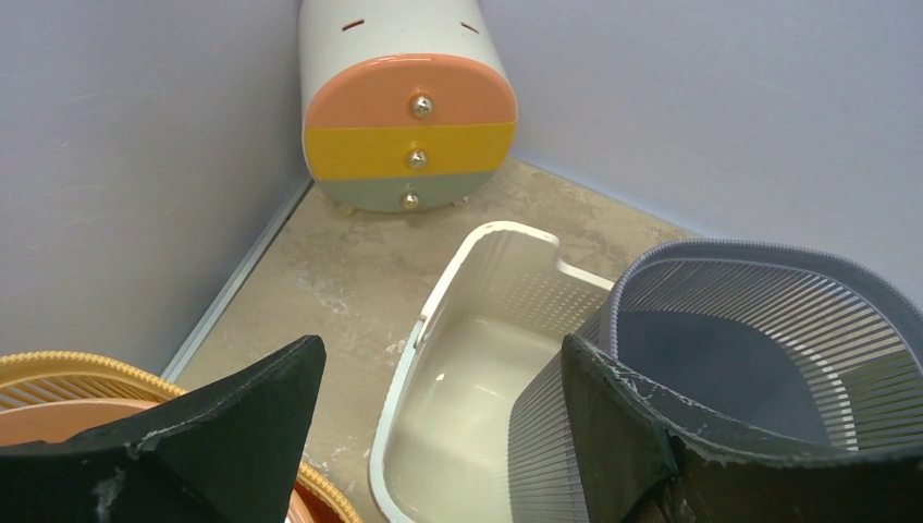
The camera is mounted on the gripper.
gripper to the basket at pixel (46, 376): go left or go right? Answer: Left.
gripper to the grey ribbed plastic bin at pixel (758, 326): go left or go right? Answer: Right.
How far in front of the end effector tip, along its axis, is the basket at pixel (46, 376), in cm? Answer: Approx. 2.3 centimeters.
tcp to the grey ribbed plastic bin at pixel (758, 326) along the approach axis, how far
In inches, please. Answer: Approx. 5.8 inches.
